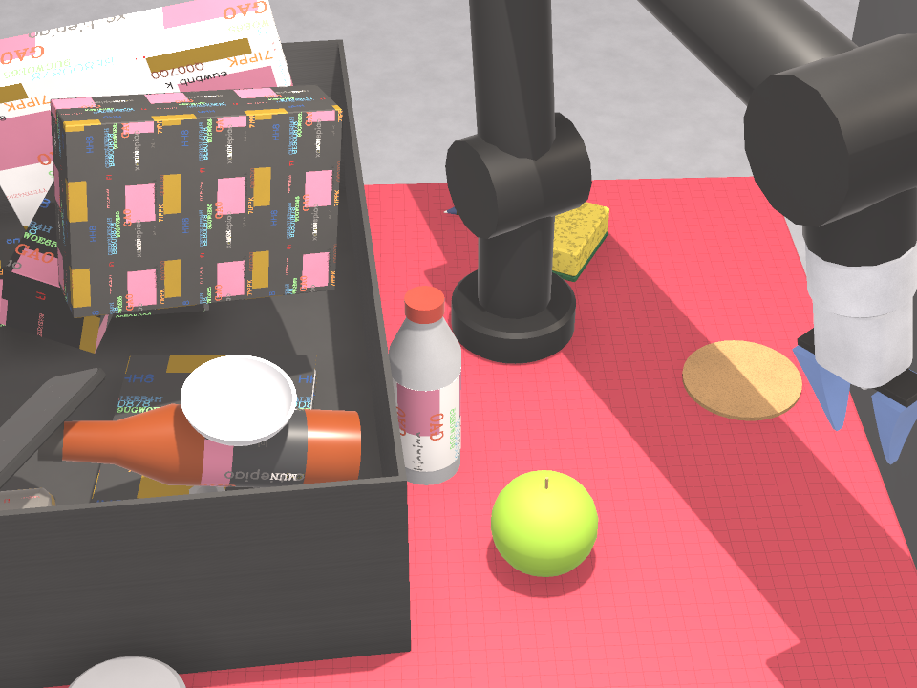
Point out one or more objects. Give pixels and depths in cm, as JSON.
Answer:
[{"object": "bowl", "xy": [238, 399], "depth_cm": 111.0}, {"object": "coaster", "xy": [741, 380], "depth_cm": 130.3}]

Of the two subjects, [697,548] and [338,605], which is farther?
[697,548]

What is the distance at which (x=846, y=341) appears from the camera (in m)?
0.892

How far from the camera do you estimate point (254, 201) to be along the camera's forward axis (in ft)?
3.718

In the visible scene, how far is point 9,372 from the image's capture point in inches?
51.56

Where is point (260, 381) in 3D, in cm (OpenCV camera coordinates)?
(-14.7, 2.8, 111.6)

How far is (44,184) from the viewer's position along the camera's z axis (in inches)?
50.72

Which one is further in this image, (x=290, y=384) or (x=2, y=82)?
(x=2, y=82)

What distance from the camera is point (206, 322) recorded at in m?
1.364

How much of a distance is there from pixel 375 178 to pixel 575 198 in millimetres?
1718

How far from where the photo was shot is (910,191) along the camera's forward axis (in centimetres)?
82.5

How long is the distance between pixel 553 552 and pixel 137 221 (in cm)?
38.8

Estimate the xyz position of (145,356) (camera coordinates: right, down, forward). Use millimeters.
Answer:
(-269, 11, 1296)

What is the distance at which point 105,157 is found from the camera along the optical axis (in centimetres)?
107.1

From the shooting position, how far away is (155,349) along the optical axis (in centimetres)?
133.5

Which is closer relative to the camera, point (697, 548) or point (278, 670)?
point (278, 670)

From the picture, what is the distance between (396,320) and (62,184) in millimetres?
375

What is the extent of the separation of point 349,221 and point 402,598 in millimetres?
543
